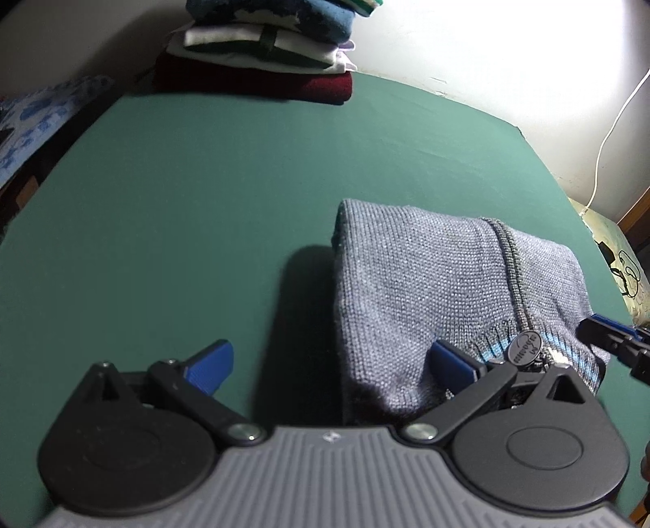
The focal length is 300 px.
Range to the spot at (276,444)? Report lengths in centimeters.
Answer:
6 cm
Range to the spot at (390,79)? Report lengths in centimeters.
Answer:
54 cm
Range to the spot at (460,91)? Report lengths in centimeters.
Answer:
55 cm
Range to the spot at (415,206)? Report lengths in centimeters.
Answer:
28 cm
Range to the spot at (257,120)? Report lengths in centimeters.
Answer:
31 cm
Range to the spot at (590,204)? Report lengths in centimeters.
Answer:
84 cm
